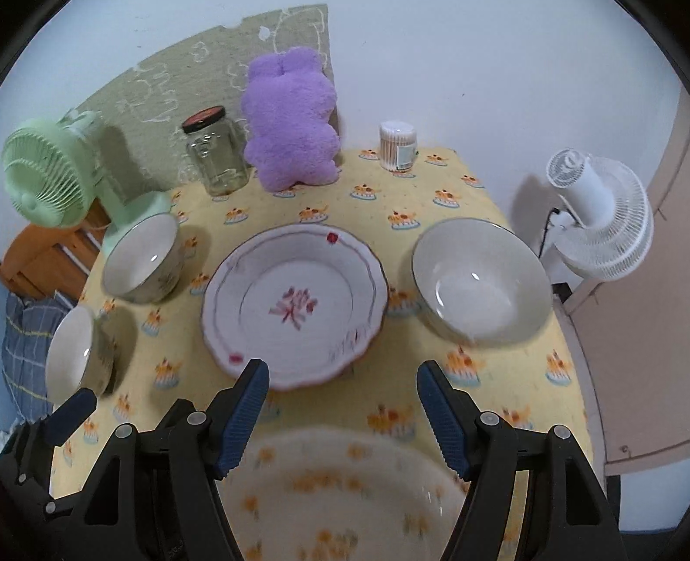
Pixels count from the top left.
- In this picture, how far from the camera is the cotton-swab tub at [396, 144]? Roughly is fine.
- 36 centimeters
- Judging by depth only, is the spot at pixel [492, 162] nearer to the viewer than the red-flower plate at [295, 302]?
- no
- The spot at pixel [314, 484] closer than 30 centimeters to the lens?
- yes
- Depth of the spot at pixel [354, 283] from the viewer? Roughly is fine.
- 26 centimeters
